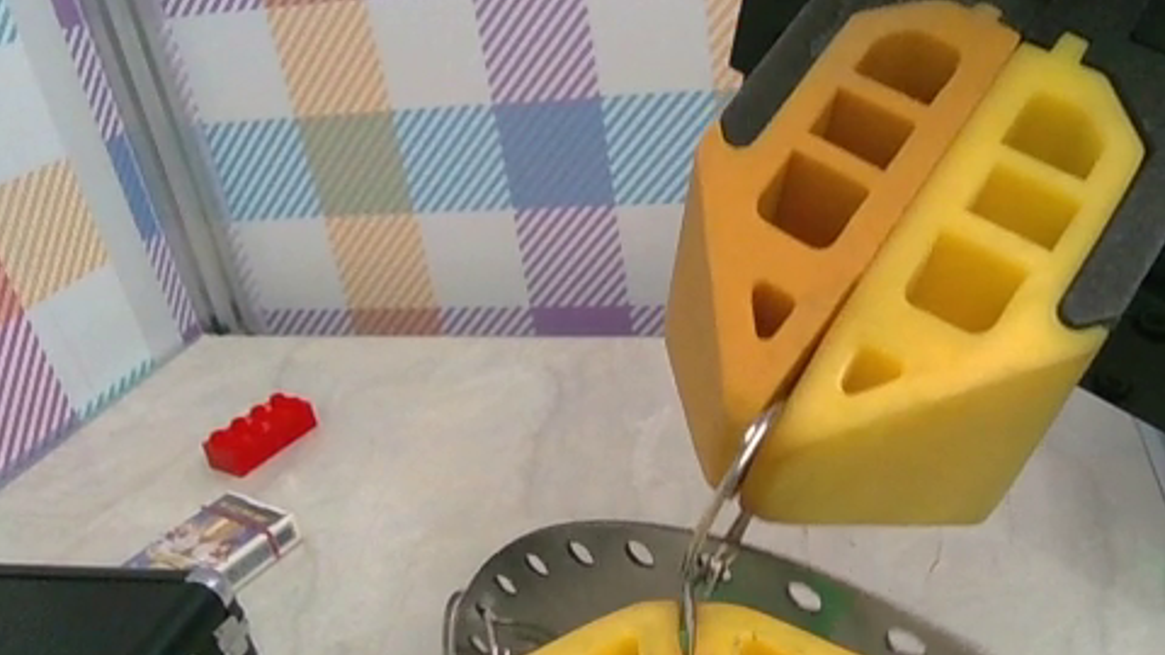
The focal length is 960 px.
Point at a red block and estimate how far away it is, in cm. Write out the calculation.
Location: (239, 447)
Edges: (213, 464), (307, 401)
Apparent size = sqrt((307 - 213)**2 + (464 - 401)**2) = 113 px
True size ~ 6.9 cm
Depth = focal length * true size / apparent size = 960 * 6.9 / 113 = 58.6 cm
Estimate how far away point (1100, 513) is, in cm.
48.3
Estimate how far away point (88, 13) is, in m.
0.74
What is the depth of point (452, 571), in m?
0.50
